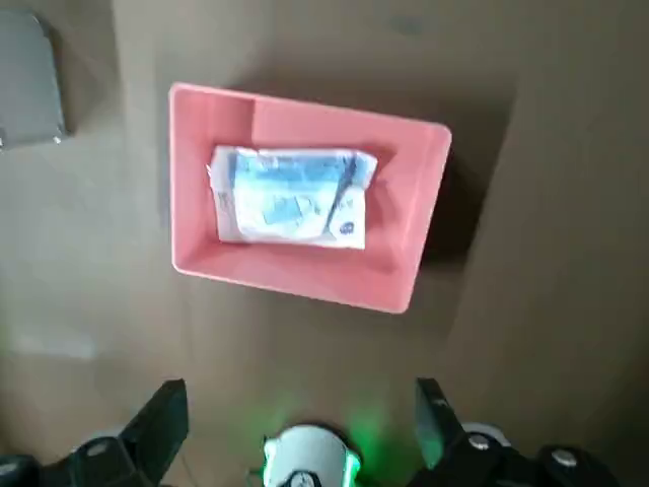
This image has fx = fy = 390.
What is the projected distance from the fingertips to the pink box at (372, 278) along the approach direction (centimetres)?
42.5 cm
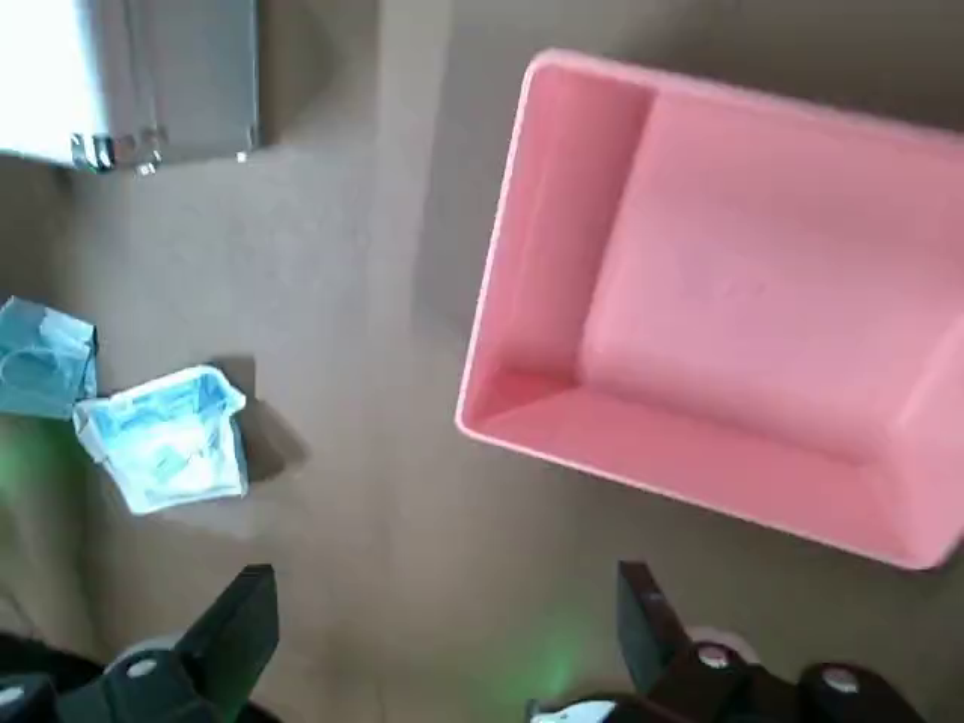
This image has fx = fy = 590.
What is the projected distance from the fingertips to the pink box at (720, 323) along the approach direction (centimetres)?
28.3 cm
